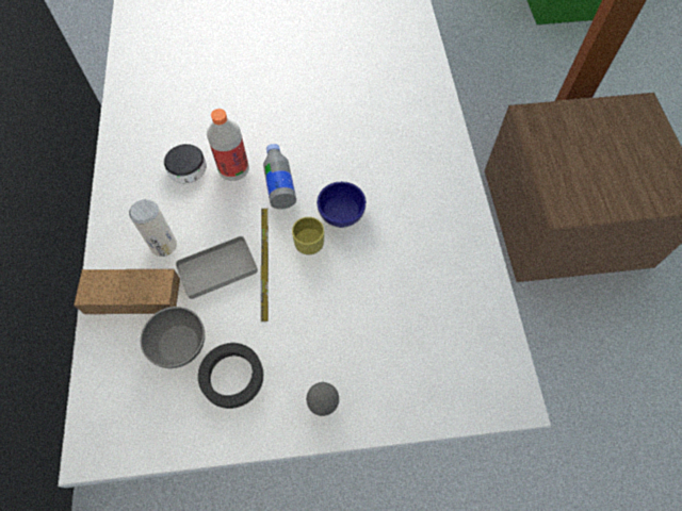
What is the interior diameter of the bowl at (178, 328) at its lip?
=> 10.6 centimeters
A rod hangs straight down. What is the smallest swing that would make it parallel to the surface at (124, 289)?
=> 90°
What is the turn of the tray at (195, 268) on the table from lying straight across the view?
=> 25°
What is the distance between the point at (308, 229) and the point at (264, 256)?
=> 10.4 centimeters
